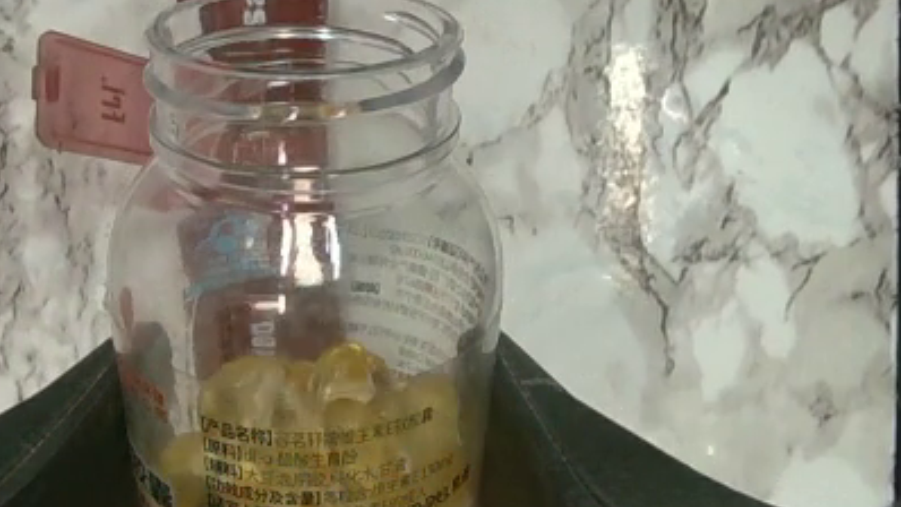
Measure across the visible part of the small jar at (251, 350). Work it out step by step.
Real span ≈ 4.6 cm
Edge pixels: (121, 350), (492, 350)
Span in the image = 492 - 121 = 371 px
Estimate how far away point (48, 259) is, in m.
0.25
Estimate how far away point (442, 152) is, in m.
0.10
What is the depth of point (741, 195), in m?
0.24
